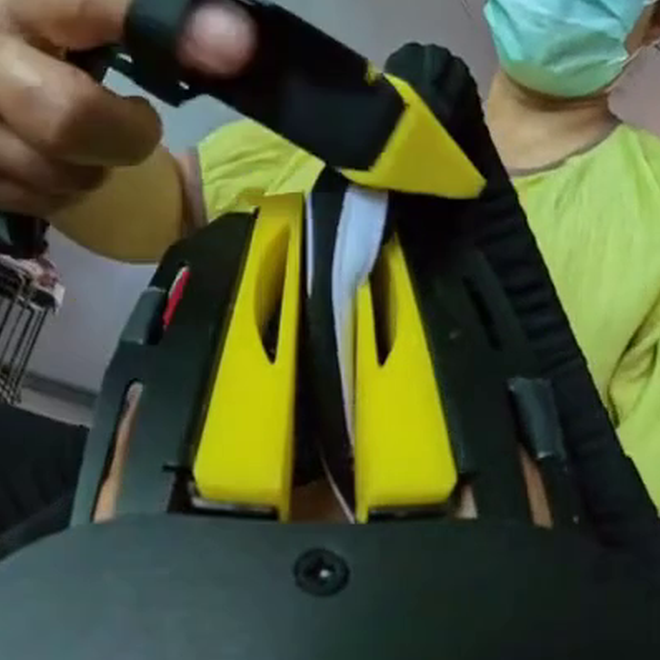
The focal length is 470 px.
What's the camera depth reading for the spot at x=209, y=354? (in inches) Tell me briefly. About 3.2 inches from the camera.
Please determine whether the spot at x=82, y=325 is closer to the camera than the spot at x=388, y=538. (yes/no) no
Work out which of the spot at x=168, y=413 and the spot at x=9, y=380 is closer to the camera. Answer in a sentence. It looks like the spot at x=168, y=413 is nearer.
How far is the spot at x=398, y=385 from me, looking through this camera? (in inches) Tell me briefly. Around 3.2 inches.
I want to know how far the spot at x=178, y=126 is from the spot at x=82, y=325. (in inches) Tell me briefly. Close to 38.5 inches.
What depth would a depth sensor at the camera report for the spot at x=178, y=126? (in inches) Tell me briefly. Looks like 70.3 inches.
